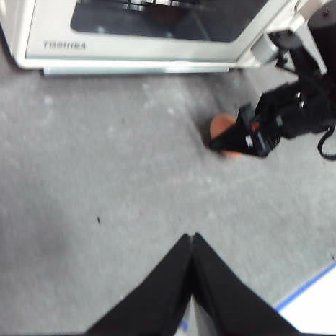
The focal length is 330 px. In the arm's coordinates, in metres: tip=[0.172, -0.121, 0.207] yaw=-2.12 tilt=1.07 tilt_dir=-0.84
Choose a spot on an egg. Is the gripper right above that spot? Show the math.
Egg: pixel (220, 122)
Spot straight below the gripper: (83, 330)
Gap right in the picture ~ 0.126 m
Gap up in the picture ~ 0.253 m
Picture right, in the arm's axes = (cos(yaw), sin(yaw)) = (cos(-2.12), sin(-2.12)) = (-0.522, -0.853)
Picture up, in the arm's axes = (-sin(yaw), cos(yaw)) = (0.853, -0.522)
Move = gap right * picture right + gap up * picture up = 0.126 * (-0.522, -0.853) + 0.253 * (0.853, -0.522) = (0.150, -0.240) m
Target = tip + move = (0.172, -0.121) + (0.150, -0.240) = (0.322, -0.361) m
Distance to move = sqrt(0.150**2 + (-0.240)**2) = 0.283 m
Lined up (within 0.02 m)? 0.283 >= 0.02, so no
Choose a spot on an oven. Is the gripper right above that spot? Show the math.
Oven: pixel (137, 55)
Spot straight below the gripper: (83, 330)
Gap right in the picture ~ -0.004 m
Gap up in the picture ~ 0.277 m
Picture right, in the arm's axes = (cos(yaw), sin(yaw)) = (cos(-2.12), sin(-2.12)) = (-0.522, -0.853)
Picture up, in the arm's axes = (-sin(yaw), cos(yaw)) = (0.853, -0.522)
Move = gap right * picture right + gap up * picture up = -0.004 * (-0.522, -0.853) + 0.277 * (0.853, -0.522) = (0.238, -0.141) m
Target = tip + move = (0.172, -0.121) + (0.238, -0.141) = (0.410, -0.262) m
Distance to move = sqrt(0.238**2 + (-0.141)**2) = 0.277 m
Lined up (within 0.02 m)? 0.277 >= 0.02, so no
